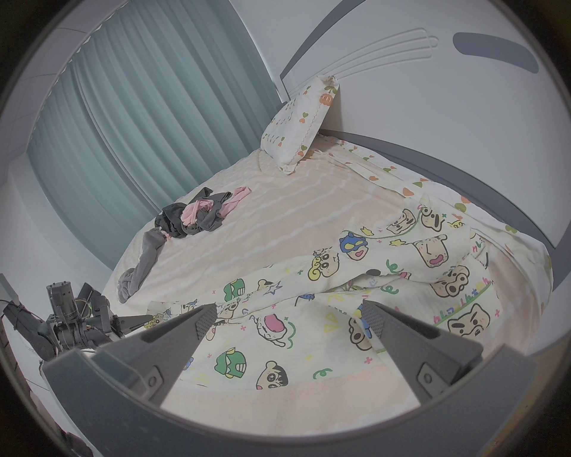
Quick one: pixel (x=397, y=235) or pixel (x=160, y=241), which is farther out from the camera? pixel (x=160, y=241)
Report the depth value at pixel (x=152, y=280). In cm, please. 42.5
Which is nearer in depth, pixel (x=183, y=251) or pixel (x=242, y=282)? pixel (x=242, y=282)
Which of pixel (x=379, y=119) or pixel (x=210, y=171) is the shorter distance from the camera? pixel (x=379, y=119)
how far pixel (x=379, y=119) from pixel (x=160, y=241)
In cm, please. 96.5
